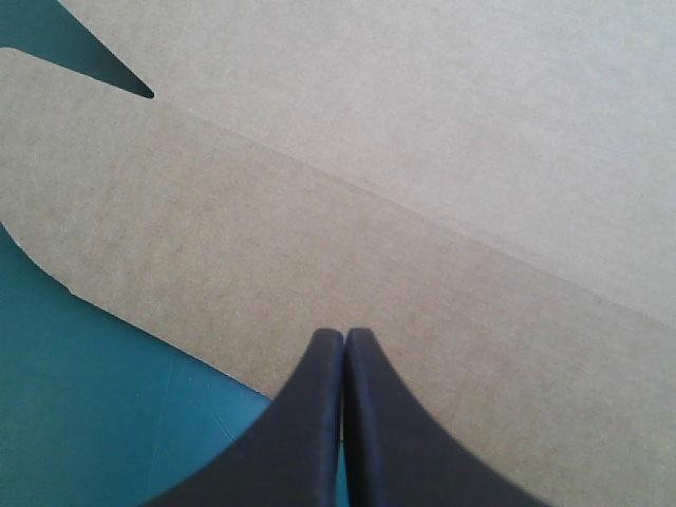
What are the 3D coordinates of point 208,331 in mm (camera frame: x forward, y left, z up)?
(236, 58, -46)

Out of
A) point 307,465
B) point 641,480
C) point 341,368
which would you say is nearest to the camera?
point 307,465

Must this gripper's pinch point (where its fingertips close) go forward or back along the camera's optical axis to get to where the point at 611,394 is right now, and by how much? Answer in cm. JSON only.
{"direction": "forward", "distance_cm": 9.2}

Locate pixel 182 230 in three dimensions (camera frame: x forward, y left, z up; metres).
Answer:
(0.249, 0.074, -0.001)

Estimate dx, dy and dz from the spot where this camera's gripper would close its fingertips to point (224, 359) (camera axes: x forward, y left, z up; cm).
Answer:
(11.1, 5.1, -2.6)

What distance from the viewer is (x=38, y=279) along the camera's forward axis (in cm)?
25.6

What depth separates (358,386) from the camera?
9.2 cm

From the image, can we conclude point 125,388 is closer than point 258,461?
No

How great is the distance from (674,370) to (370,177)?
0.509ft

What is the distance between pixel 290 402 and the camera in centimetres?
8.6

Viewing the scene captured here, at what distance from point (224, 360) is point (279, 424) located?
16.2 centimetres

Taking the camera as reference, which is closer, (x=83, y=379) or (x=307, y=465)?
(x=307, y=465)

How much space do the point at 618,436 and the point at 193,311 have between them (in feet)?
0.609

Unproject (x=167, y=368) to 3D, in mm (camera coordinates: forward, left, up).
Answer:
(236, 76, -63)

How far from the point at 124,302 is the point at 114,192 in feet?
0.177

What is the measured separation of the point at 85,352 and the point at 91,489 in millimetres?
58

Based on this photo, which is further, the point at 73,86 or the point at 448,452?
the point at 73,86

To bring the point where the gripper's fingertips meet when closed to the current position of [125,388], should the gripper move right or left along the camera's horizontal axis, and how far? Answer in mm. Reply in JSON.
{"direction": "left", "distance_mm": 96}

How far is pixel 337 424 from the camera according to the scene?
89mm

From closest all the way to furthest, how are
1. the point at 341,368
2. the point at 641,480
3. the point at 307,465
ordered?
the point at 307,465, the point at 341,368, the point at 641,480

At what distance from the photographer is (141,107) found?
0.265 metres

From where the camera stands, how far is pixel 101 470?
0.224 metres

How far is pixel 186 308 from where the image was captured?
0.240 meters

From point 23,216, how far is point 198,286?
9.9 cm

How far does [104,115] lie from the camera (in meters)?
0.266

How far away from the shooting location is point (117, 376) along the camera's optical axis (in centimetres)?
23.7

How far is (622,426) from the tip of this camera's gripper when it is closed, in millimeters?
151
